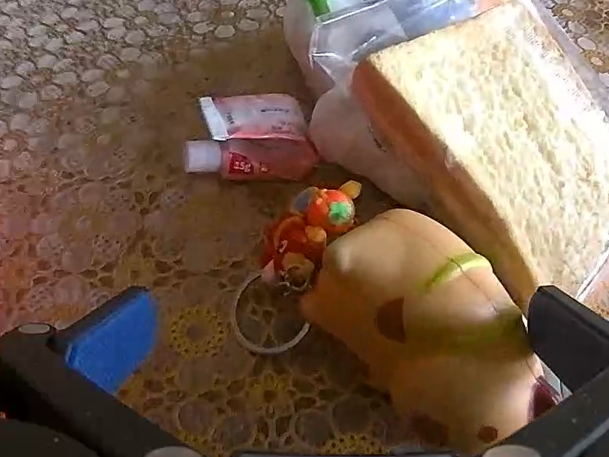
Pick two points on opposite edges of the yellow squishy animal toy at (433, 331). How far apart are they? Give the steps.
Physical size ~ 4.5 cm
Edge pixels: (377, 387), (494, 271)
Apparent size = sqrt((494 - 377)**2 + (387 - 271)**2) = 165 px
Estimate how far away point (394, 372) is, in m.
0.144
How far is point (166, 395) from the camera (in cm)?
16.5
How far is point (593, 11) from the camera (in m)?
0.321
